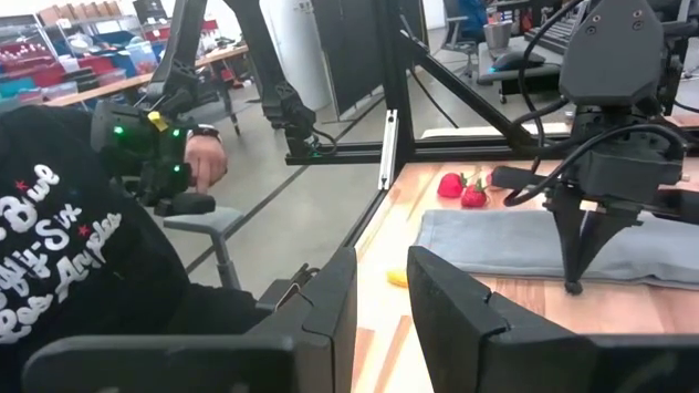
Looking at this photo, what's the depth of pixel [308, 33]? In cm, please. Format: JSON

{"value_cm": 403.7}

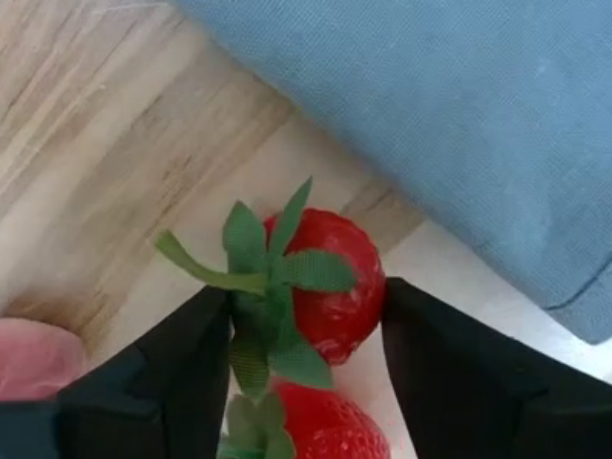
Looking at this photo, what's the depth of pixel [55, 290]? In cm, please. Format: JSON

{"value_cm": 11.6}

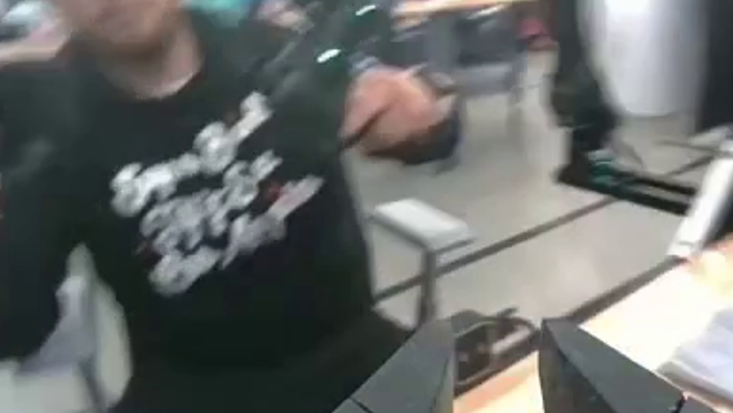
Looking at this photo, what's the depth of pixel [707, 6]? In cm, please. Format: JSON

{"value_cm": 385.1}

